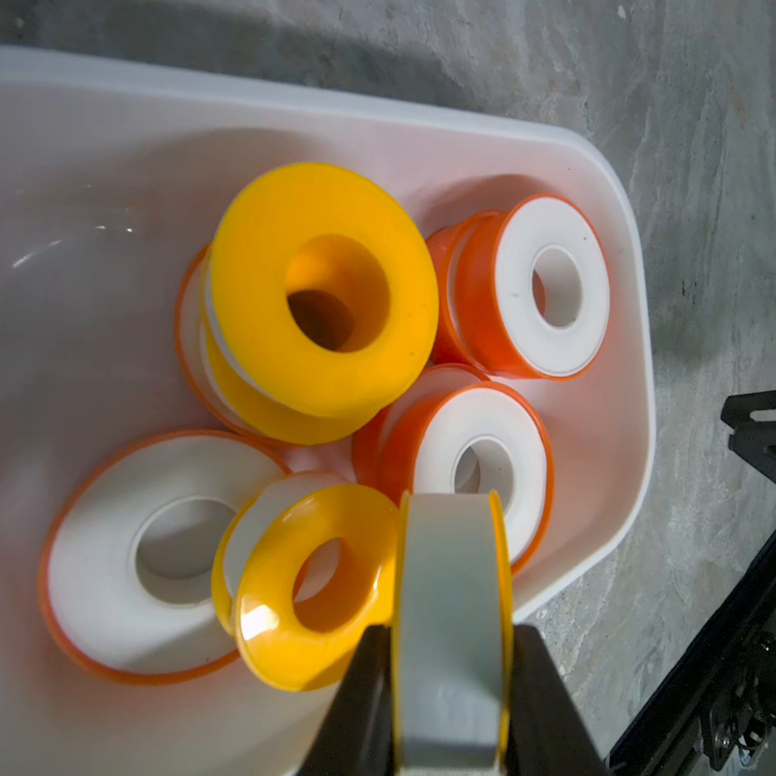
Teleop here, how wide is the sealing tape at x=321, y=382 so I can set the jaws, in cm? About 5.9 cm across.
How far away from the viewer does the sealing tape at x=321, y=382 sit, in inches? Looks like 4.3 in.
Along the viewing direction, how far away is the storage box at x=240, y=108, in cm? Estimated at 10.8 cm.
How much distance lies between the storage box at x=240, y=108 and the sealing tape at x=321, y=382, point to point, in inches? I'd say 2.6 in.
